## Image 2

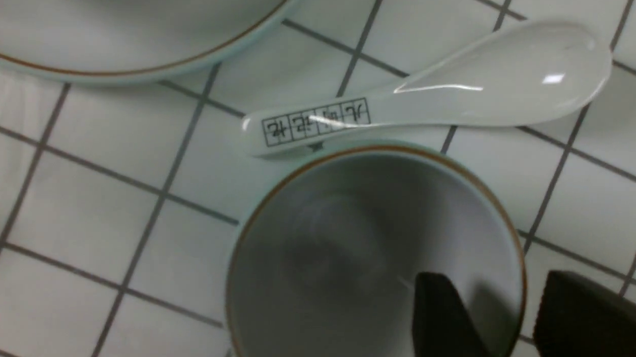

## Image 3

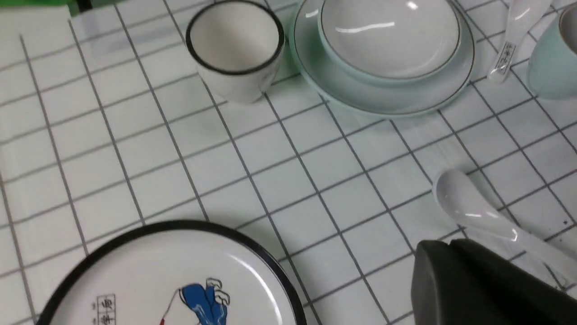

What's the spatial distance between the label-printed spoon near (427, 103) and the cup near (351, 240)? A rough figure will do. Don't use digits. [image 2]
Six centimetres
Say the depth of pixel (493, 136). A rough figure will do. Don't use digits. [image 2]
Nineteen centimetres
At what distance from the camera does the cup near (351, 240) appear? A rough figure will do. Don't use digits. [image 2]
Eighteen centimetres
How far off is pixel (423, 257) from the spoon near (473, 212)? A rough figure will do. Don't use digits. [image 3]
Twenty-seven centimetres
